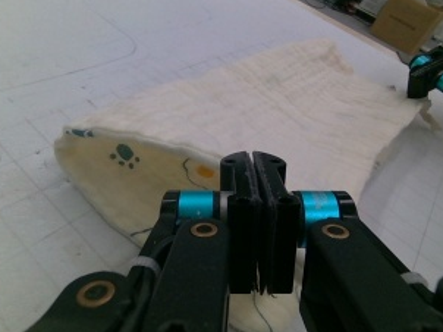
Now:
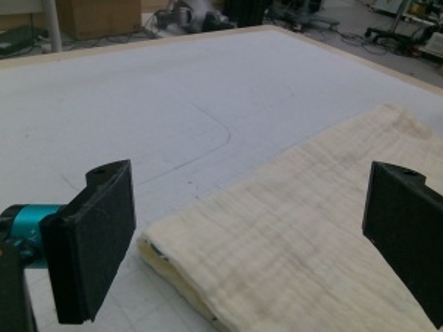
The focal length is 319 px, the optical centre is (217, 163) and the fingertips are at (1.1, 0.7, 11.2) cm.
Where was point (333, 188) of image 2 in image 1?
[256, 103]
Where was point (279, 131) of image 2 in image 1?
[192, 49]
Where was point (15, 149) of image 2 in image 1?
out of view
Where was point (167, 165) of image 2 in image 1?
[60, 69]
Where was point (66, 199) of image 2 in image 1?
out of view
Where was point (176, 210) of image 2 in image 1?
[65, 111]
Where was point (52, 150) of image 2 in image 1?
out of view
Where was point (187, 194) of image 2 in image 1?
[78, 98]
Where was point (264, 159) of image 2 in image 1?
[170, 72]
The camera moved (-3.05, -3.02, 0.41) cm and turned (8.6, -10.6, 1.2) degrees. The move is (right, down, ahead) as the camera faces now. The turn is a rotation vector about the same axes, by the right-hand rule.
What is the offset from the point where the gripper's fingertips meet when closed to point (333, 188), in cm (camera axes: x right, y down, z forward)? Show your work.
In image 1: (256, 103)
Lens distortion: small
Corrected for the turn = (256, 103) rotated by (-8.6, 10.6, -1.2) degrees = (316, 149)
Parallax in y = 149 - 188 = -39 px
Pixels from centre = 149 - 163 = -14 px
Depth = (focal length * move down - pixels from centre * move ahead) / parallax = (319 * (-3.02) - (-14) * 0.41) / (-39) = (-963.38 - (-5.74)) / (-39) = -957.64 / (-39) = 24.6 cm
Right of the camera = (x - centre x) * depth / focal length = (333 - 217) * 24.6 / 319 = 8.9 cm
Down from the camera = (y - centre y) * depth / focal length = (188 - 163) * 24.6 / 319 = 1.9 cm
Offset = (right, down, depth) - fingertips = (8.9, 1.9, 24.6) - (1.1, 0.7, 11.2) = (7.8, 1.2, 13.4) cm
Between the fingers? no
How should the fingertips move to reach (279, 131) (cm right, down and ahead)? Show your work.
In image 1: (192, 49)
Lens distortion: small
Corrected for the turn = (192, 49) rotated by (-8.6, 10.6, -1.2) degrees = (249, 100)
Parallax in y = 100 - 131 = -31 px
Pixels from centre = 100 - 163 = -63 px
Depth = (focal length * move down - pixels from centre * move ahead) / parallax = (319 * (-3.02) - (-63) * 0.41) / (-31) = (-963.38 - (-25.83)) / (-31) = -937.55 / (-31) = 30.2 cm
Right of the camera = (x - centre x) * depth / focal length = (279 - 217) * 30.2 / 319 = 5.9 cm
Down from the camera = (y - centre y) * depth / focal length = (131 - 163) * 30.2 / 319 = -3.0 cm
Offset = (right, down, depth) - fingertips = (5.9, -3.0, 30.2) - (1.1, 0.7, 11.2) = (4.8, -3.7, 19.0) cm
Between the fingers? no
